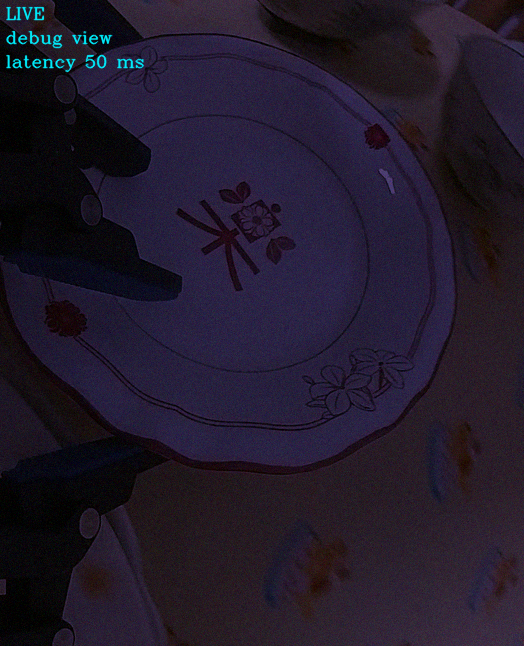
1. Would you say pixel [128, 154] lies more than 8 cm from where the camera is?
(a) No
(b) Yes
(b)
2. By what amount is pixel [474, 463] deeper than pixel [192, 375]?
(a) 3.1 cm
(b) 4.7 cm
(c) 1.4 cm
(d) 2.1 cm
(b)
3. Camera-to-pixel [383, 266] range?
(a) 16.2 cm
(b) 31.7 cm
(a)
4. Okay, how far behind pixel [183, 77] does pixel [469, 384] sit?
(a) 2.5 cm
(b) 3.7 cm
(b)
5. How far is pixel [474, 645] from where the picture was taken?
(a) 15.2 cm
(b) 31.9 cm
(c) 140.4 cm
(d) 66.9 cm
(a)
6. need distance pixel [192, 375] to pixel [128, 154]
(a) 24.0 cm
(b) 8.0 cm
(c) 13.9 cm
(b)
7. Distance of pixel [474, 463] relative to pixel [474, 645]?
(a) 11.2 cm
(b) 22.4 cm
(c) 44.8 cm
(a)
